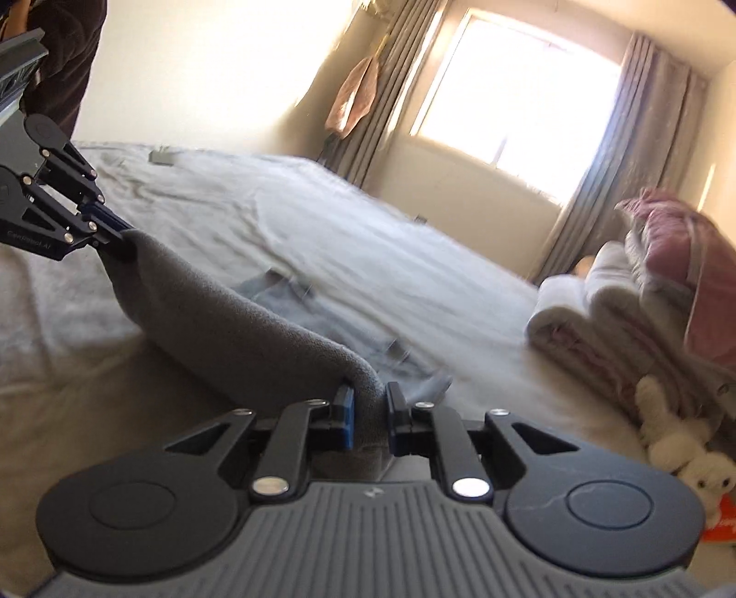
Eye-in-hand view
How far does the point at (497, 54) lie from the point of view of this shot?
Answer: 208.7 centimetres
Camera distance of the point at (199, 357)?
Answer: 18.9 centimetres
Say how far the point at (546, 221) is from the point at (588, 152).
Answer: 67.1 centimetres
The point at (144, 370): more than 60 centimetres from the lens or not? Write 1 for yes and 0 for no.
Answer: 0
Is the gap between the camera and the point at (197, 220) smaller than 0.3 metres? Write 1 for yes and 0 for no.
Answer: 0
